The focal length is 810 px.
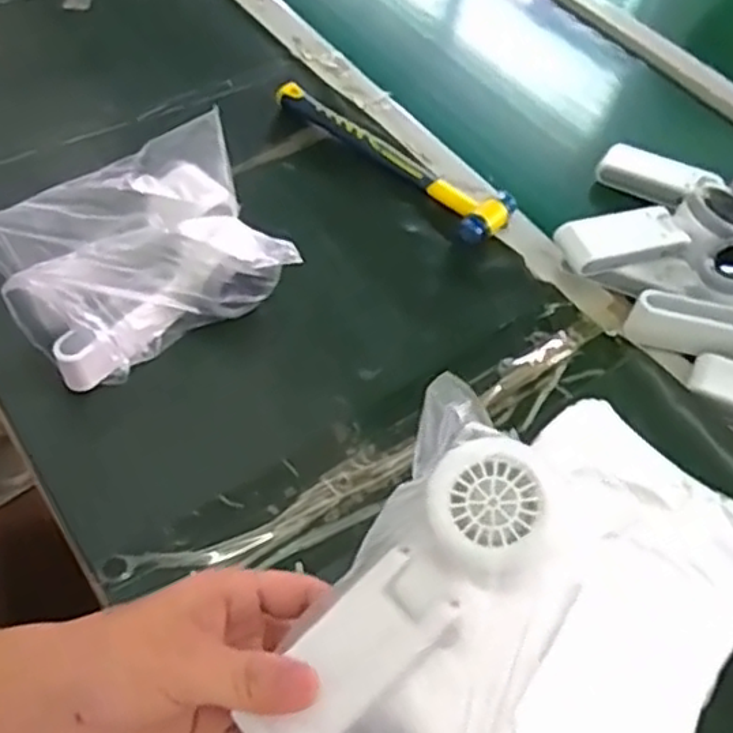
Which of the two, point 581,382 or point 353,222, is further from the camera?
point 353,222

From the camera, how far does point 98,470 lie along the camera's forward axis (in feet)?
1.705

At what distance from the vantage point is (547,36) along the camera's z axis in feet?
7.414

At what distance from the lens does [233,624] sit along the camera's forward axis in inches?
14.31

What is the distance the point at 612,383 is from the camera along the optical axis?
59.0 cm

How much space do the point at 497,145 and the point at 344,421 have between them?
3.655ft

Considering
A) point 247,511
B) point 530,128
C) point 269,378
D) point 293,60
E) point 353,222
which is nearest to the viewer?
point 247,511

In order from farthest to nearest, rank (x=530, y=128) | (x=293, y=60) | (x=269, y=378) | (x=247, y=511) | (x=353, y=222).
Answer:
(x=530, y=128), (x=293, y=60), (x=353, y=222), (x=269, y=378), (x=247, y=511)

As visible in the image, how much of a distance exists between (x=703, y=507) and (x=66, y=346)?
39.9 centimetres

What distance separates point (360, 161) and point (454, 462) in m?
0.431

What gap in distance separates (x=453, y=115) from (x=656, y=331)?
990 millimetres

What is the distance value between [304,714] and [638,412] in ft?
1.139

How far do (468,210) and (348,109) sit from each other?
176 mm

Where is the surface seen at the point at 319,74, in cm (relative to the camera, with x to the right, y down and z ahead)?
(-4.8, -29.4, 79.5)

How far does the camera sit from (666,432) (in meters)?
0.577

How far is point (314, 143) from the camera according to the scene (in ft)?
2.366

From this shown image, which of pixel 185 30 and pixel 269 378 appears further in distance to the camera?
pixel 185 30

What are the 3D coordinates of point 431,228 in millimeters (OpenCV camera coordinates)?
(54, -119, 683)

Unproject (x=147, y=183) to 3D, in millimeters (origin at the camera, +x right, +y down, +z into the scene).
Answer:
(-161, -136, 581)

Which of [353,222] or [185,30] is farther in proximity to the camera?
[185,30]

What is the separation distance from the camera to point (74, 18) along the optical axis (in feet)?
2.623

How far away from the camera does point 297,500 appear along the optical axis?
0.519 m

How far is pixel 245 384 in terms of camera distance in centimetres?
57.1
